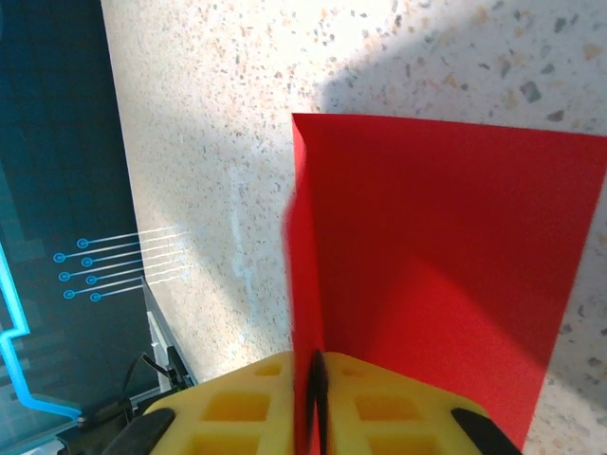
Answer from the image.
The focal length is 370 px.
> Need the closer of pixel (23,28) and pixel (484,127) to the camera.
The nearer to the camera, of pixel (23,28) and pixel (484,127), is pixel (484,127).
> Need the closer of pixel (425,317) and pixel (73,117) to the camera.
The nearer to the camera, of pixel (425,317) and pixel (73,117), is pixel (425,317).
> Need the closer of pixel (132,90) and pixel (158,53) to the camera.
The nearer to the camera, of pixel (132,90) and pixel (158,53), is pixel (158,53).
> What's the spatial distance between pixel (73,117) and pixel (425,317)? No need to be exact.
The estimated distance from pixel (425,317) to pixel (73,117) is 65 cm.
> Could you check if pixel (259,90) is closer to the camera than 7.4 cm?
No.
> How far would I have to move to get from pixel (259,90) to pixel (23,28) in a straight line? No need to be exact.
The distance from pixel (259,90) to pixel (23,28) is 55 cm.
> Estimate the real-world distance between pixel (484,127) and pixel (132,90). No need to be exact.
The actual distance between pixel (484,127) and pixel (132,90) is close to 47 cm.
